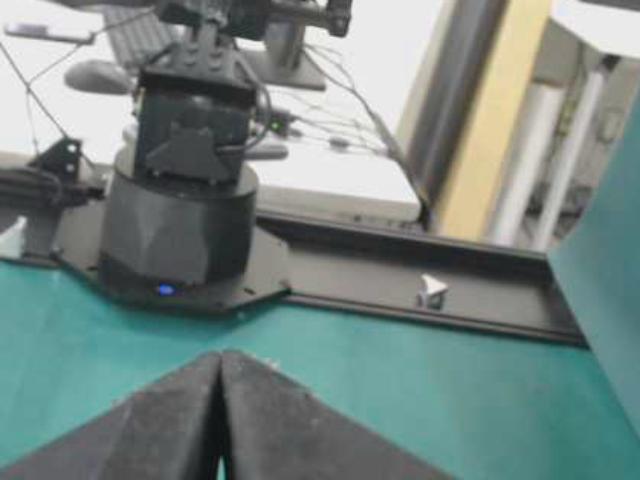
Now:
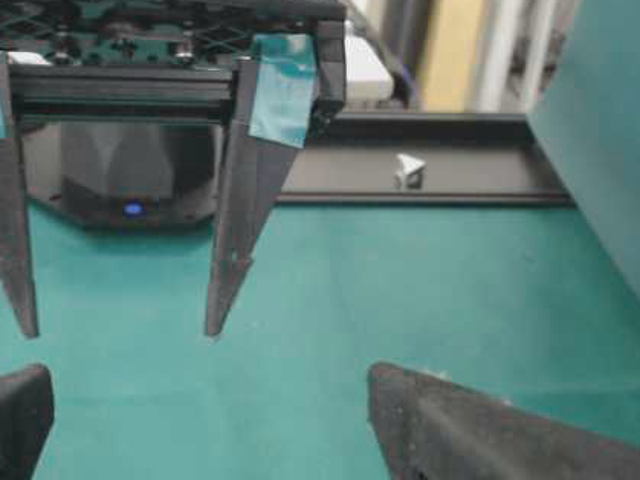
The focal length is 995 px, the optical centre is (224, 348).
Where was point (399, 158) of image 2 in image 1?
[423, 278]
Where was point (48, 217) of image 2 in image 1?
[82, 287]
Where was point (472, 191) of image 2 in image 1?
[490, 320]
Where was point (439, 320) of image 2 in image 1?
[448, 438]
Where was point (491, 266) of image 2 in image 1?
[502, 393]
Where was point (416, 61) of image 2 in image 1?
[437, 190]
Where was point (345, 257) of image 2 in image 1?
[363, 365]
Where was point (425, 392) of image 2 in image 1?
on the gripper
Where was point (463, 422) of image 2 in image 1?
on the gripper
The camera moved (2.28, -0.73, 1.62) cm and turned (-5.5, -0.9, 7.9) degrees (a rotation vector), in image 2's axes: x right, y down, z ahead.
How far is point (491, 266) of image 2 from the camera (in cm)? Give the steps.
Same point in image 1: (502, 393)
Lens distortion: small
With the camera's turn undone = (502, 393) rotated by (5.5, 0.9, -7.9) degrees = (516, 258)
Parallax in x = 516 - 491 = 25 px
Pixels from centre = 516 - 224 = 292 px
Depth = (focal length * move right - pixels from centre * move ahead) / parallax = (995 * 2.28 - 292 * 1.62) / 25 = (2268.6 - 473.04) / 25 = 1795.56 / 25 = 71.8 cm
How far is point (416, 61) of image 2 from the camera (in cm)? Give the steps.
Same point in image 1: (437, 190)
Lens distortion: small
With the camera's turn undone = (437, 190) rotated by (5.5, 0.9, -7.9) degrees = (427, 60)
Parallax in x = 427 - 416 = 11 px
Pixels from centre = 427 - 224 = 203 px
Depth = (focal length * move right - pixels from centre * move ahead) / parallax = (995 * 2.28 - 203 * 1.62) / 11 = (2268.6 - 328.86) / 11 = 1939.74 / 11 = 176.3 cm
